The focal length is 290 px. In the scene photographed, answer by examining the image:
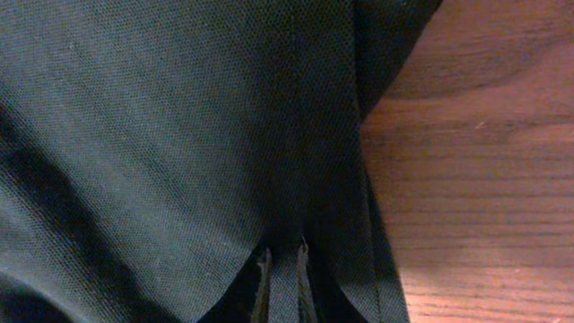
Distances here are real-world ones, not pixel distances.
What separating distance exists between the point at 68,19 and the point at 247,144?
2.59 inches

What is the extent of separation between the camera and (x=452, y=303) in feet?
0.30

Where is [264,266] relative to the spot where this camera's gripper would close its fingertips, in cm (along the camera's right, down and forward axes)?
(-0.5, -0.7, -1.7)

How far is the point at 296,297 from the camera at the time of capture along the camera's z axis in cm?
9.7

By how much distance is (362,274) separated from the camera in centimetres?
9.3

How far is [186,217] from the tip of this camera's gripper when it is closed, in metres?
0.04

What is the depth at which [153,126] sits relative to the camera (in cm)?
9.2

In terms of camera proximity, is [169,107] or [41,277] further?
[41,277]

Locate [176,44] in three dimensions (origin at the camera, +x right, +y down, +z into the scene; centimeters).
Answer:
(-3.0, -3.2, 8.1)

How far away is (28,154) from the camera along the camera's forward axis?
105 mm

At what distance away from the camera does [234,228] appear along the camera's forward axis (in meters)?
0.10

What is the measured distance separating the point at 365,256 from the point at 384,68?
0.184ft

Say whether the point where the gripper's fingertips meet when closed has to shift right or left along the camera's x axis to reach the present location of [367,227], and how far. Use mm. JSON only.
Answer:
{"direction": "right", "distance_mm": 26}

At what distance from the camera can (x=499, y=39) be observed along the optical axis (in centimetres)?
7.0

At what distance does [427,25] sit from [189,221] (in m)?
0.09

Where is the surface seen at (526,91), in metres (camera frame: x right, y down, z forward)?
(0.061, -0.017, 0.072)

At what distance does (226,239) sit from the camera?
0.10 meters

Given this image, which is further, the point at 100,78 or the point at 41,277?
the point at 41,277

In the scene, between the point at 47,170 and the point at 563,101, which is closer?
the point at 563,101

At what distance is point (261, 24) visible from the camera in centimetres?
7.5

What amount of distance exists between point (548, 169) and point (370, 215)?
0.156 feet

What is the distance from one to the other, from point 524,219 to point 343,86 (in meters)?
0.06

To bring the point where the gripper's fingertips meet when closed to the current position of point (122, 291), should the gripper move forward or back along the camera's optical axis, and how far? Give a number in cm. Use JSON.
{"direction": "forward", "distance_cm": 1.8}

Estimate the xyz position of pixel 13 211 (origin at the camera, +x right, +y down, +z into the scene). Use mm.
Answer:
(-99, 19, 106)
